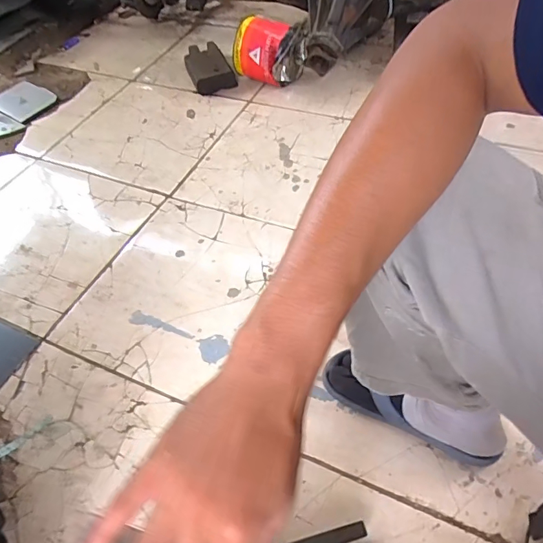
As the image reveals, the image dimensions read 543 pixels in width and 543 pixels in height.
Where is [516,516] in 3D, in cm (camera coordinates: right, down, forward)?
(30.9, 31.0, 56.9)

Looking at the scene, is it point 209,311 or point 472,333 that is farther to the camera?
point 209,311

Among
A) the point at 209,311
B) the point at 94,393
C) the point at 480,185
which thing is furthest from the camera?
the point at 209,311

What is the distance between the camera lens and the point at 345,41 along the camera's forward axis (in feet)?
4.213

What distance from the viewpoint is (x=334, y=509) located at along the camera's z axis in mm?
591

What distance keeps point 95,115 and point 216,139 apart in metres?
0.375

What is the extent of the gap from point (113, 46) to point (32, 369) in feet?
3.798

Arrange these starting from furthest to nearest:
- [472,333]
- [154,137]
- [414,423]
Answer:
[154,137], [414,423], [472,333]

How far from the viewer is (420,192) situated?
266 millimetres

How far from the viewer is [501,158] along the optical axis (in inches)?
12.32

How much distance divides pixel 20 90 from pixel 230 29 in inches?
27.53

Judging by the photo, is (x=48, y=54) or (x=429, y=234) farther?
(x=48, y=54)

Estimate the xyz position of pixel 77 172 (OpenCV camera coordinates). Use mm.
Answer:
(-470, -238, 1091)

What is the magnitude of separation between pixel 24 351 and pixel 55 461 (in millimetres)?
217

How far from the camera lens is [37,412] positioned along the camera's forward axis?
0.722 meters

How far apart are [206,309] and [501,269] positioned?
0.570 m

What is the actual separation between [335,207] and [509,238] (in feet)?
0.472

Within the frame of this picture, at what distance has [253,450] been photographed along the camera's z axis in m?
0.238

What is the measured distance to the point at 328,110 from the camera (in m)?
1.190

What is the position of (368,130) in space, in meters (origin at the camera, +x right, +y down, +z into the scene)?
(0.057, -0.082, 0.263)

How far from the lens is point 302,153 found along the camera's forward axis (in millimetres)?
1077

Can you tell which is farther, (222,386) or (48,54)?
(48,54)

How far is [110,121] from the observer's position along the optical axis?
1.221 metres
